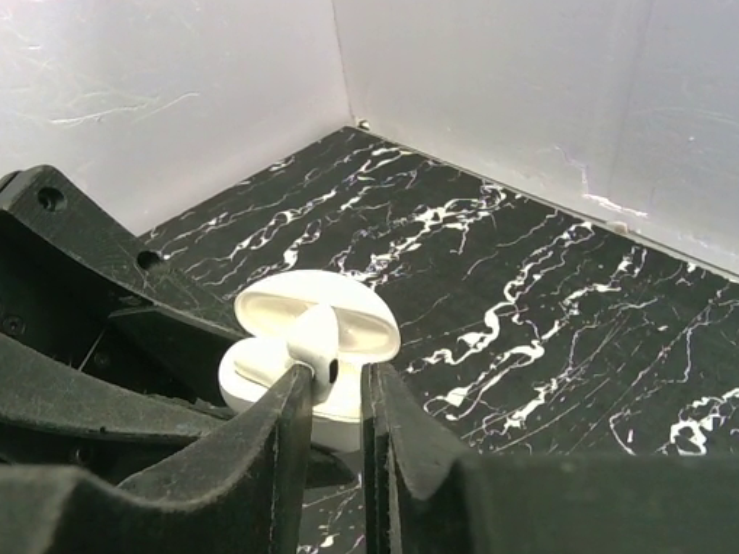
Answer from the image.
depth gap pixel (x=246, y=269) vs pixel (x=248, y=483): 51.8 centimeters
pixel (x=102, y=445) depth estimate: 16.3 centimeters
far object pixel (x=683, y=495) vs pixel (x=360, y=502): Pixel (x=360, y=502)
